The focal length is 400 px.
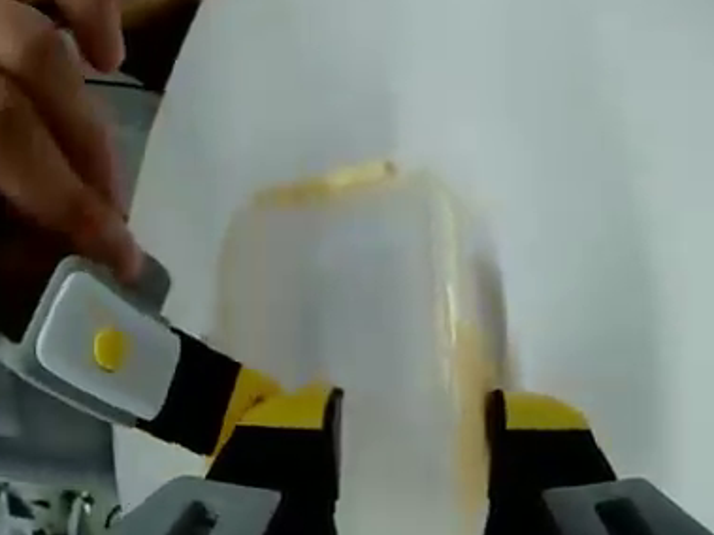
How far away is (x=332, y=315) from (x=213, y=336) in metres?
0.095

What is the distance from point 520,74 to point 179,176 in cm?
28.2

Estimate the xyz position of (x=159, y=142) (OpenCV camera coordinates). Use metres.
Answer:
(-0.204, -0.119, 0.356)

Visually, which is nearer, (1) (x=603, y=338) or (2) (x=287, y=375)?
(1) (x=603, y=338)

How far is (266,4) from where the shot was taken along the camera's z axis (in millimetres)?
343

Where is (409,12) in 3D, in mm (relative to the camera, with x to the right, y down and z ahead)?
(35, -188, 251)

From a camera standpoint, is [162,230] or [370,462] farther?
[162,230]

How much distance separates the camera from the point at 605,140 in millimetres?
171

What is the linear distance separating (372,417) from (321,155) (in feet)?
0.532

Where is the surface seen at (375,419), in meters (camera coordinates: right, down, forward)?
(0.008, 0.079, 0.197)

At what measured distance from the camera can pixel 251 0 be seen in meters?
0.361

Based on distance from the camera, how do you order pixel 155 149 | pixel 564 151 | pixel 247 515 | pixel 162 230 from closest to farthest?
pixel 247 515, pixel 564 151, pixel 162 230, pixel 155 149

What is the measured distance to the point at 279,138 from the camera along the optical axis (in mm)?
273

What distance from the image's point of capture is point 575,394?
15.6 centimetres

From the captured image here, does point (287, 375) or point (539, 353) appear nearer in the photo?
point (539, 353)

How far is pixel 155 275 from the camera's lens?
0.316ft

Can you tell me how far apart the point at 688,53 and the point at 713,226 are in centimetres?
11.4

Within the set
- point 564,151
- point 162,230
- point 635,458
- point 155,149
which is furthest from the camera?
point 155,149

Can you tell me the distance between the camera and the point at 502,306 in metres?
0.181

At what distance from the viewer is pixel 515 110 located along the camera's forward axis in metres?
0.198

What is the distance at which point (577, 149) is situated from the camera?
0.177 m

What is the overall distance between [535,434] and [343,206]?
179mm

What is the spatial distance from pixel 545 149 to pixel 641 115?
0.199 ft
